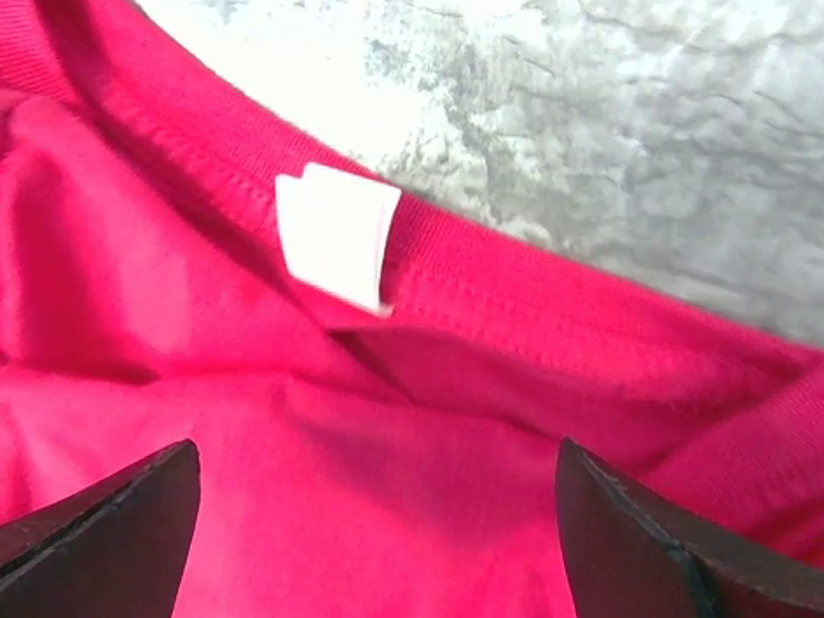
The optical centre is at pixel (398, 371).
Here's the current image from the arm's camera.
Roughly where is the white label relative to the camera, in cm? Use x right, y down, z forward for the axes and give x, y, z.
(-1.4, -3.5, 15.1)
